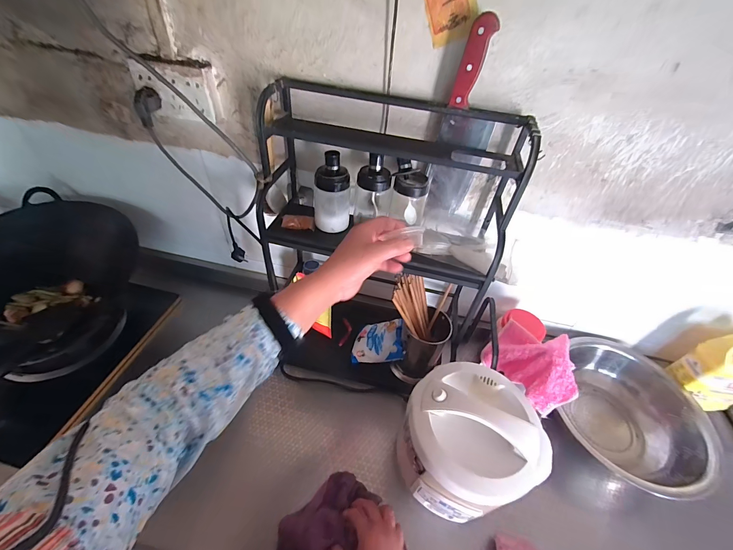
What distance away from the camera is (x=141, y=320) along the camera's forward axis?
0.773m

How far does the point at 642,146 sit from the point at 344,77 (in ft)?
1.580

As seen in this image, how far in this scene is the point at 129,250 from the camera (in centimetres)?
71.3

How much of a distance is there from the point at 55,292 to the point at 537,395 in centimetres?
104.1

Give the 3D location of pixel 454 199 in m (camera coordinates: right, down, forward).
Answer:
(0.160, -0.138, 0.568)

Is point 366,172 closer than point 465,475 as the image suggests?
No

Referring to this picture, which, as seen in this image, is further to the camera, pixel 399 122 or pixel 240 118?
pixel 240 118

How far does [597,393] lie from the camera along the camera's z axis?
75.8 cm

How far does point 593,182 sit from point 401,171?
0.326m

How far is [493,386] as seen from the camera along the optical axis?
0.526 meters

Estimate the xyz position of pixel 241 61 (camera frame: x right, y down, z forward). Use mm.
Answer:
(-207, -354, 515)

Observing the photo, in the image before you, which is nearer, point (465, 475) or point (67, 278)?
point (465, 475)

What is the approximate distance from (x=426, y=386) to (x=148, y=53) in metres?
0.743

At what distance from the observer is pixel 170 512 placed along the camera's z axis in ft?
3.699

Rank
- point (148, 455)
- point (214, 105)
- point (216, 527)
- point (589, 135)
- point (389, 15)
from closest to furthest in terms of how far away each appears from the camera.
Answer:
1. point (148, 455)
2. point (389, 15)
3. point (589, 135)
4. point (214, 105)
5. point (216, 527)

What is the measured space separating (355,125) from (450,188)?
8.04 inches

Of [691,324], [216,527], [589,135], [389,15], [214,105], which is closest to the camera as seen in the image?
[389,15]

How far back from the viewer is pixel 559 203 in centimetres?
56.6

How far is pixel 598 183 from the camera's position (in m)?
0.528

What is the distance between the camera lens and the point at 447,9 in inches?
16.58

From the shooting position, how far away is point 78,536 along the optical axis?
178mm

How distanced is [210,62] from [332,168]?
0.285 m

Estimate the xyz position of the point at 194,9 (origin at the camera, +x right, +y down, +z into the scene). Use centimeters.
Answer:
(-26.9, -41.6, 48.6)
